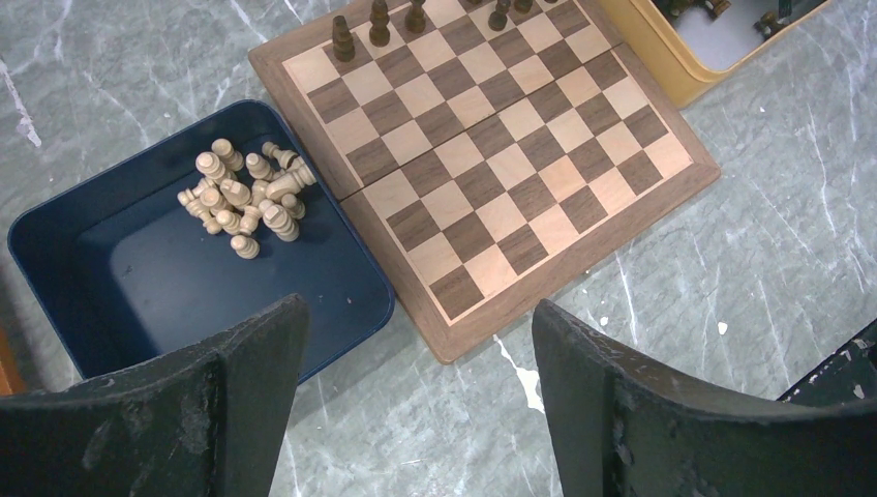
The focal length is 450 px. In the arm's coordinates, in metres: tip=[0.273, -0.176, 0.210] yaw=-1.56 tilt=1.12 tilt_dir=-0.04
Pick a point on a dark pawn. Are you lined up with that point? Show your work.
Dark pawn: at (497, 20)
Going straight down, the gripper lands at: (398, 332)
Gap right in the image ≈ 0.072 m
Gap up in the image ≈ 0.255 m
Image right, in the arm's axes = (cos(yaw), sin(yaw)) = (cos(-1.56), sin(-1.56)) = (0.011, -1.000)
Image up, in the arm's axes = (-sin(yaw), cos(yaw)) = (1.000, 0.011)
Move = gap right * image right + gap up * image up = 0.072 * (0.011, -1.000) + 0.255 * (1.000, 0.011) = (0.256, -0.069) m
New position = tip + move = (0.273, -0.176) + (0.256, -0.069) = (0.529, -0.245) m
Length of the move = sqrt(0.256^2 + (-0.069)^2) = 0.265 m
Lined up (within 0.02 m)? 0.265 >= 0.02, so no
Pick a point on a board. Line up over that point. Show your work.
Board: at (504, 147)
Going straight down, the gripper lands at: (398, 332)
Gap right in the image ≈ 0.078 m
Gap up in the image ≈ 0.146 m
Image right, in the arm's axes = (cos(yaw), sin(yaw)) = (cos(-1.56), sin(-1.56)) = (0.011, -1.000)
Image up, in the arm's axes = (-sin(yaw), cos(yaw)) = (1.000, 0.011)
Move = gap right * image right + gap up * image up = 0.078 * (0.011, -1.000) + 0.146 * (1.000, 0.011) = (0.147, -0.076) m
New position = tip + move = (0.273, -0.176) + (0.147, -0.076) = (0.420, -0.252) m
Length of the move = sqrt(0.147^2 + (-0.076)^2) = 0.165 m
Lined up already (within 0.02 m)? 0.165 >= 0.02, so no
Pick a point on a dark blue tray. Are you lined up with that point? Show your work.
Dark blue tray: at (144, 284)
Going straight down, the gripper lands at: (398, 332)
Gap right in the image ≈ -0.191 m
Gap up in the image ≈ 0.031 m
Image right, in the arm's axes = (cos(yaw), sin(yaw)) = (cos(-1.56), sin(-1.56)) = (0.011, -1.000)
Image up, in the arm's axes = (-sin(yaw), cos(yaw)) = (1.000, 0.011)
Move = gap right * image right + gap up * image up = -0.191 * (0.011, -1.000) + 0.031 * (1.000, 0.011) = (0.029, 0.191) m
New position = tip + move = (0.273, -0.176) + (0.029, 0.191) = (0.302, 0.015) m
Length of the move = sqrt(0.029^2 + 0.191^2) = 0.193 m
Lined up (within 0.02 m)? 0.193 >= 0.02, so no
